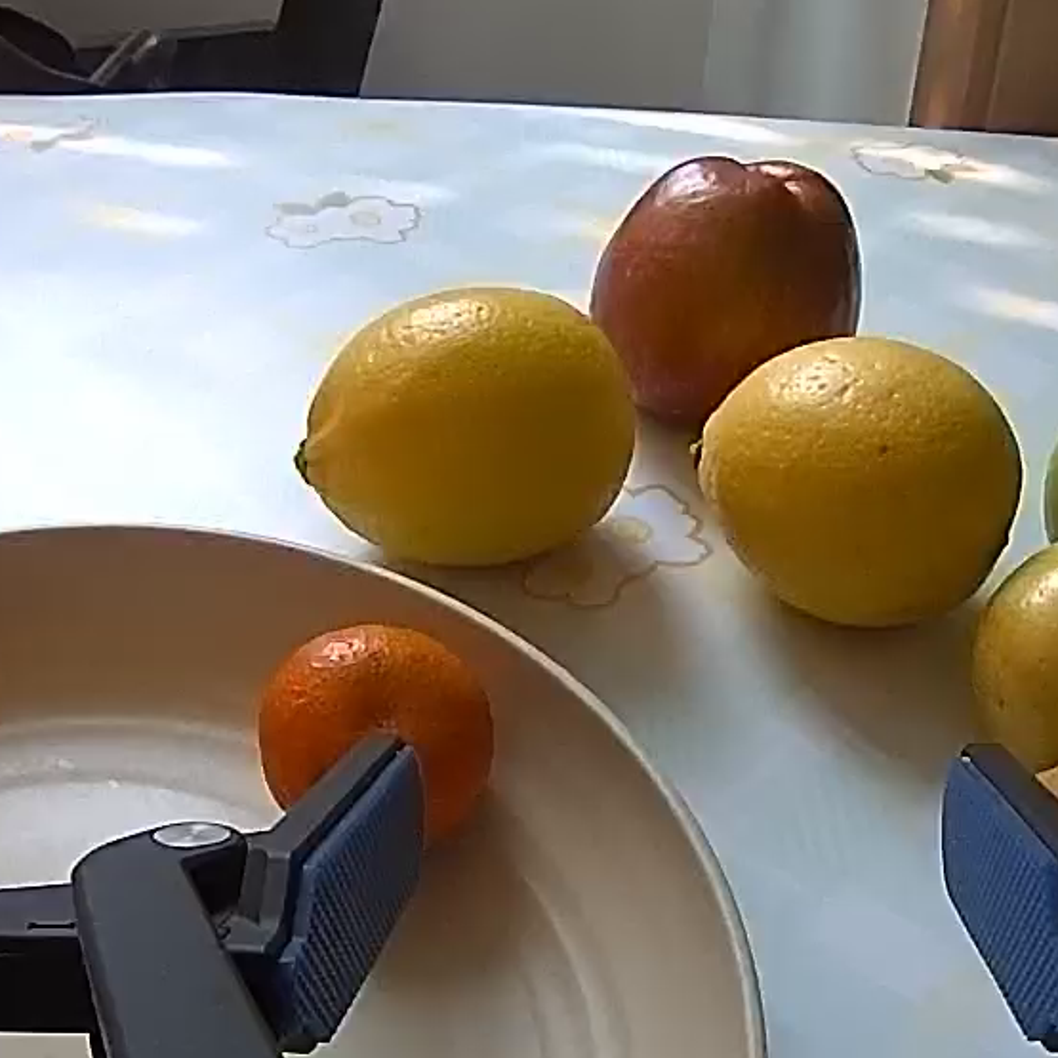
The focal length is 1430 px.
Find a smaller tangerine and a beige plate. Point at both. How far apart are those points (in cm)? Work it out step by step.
Smaller tangerine: pixel (380, 677), depth ≈ 20.8 cm
Beige plate: pixel (10, 704), depth ≈ 22.9 cm
Gap in the image plane ≈ 7.5 cm
Depth gap = 22.9 − 20.8 = 2.1 cm
Distance = √(gap in the image plane² + depth gap²) = √(7.5² + 2.1²) = 7.8 cm
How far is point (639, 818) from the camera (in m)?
0.207
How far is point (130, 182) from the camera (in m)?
0.429
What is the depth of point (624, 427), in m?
0.279
